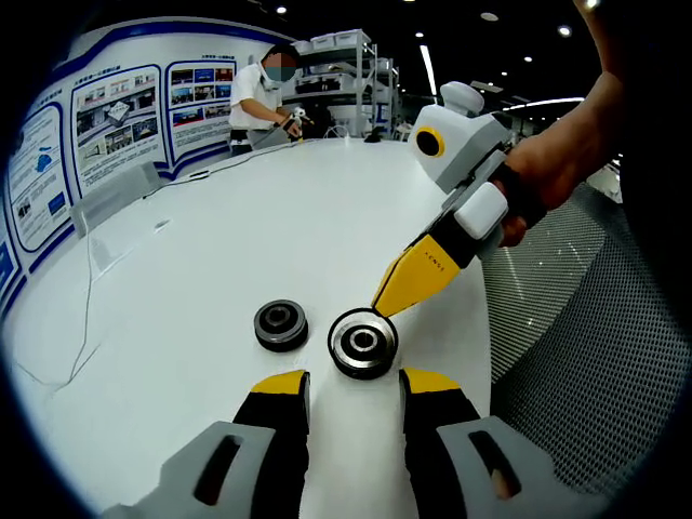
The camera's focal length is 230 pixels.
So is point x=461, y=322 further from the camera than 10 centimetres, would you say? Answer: Yes
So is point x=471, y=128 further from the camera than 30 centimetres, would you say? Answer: No
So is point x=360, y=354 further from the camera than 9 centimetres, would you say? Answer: Yes
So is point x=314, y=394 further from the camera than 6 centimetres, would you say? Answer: Yes
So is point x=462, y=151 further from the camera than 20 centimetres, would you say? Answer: No
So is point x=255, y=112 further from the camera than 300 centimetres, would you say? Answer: No
